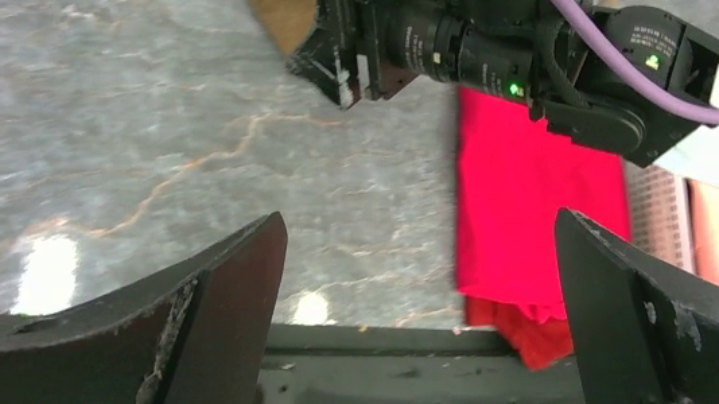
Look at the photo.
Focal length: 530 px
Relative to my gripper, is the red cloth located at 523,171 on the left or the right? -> right
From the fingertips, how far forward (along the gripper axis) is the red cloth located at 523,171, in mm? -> 267
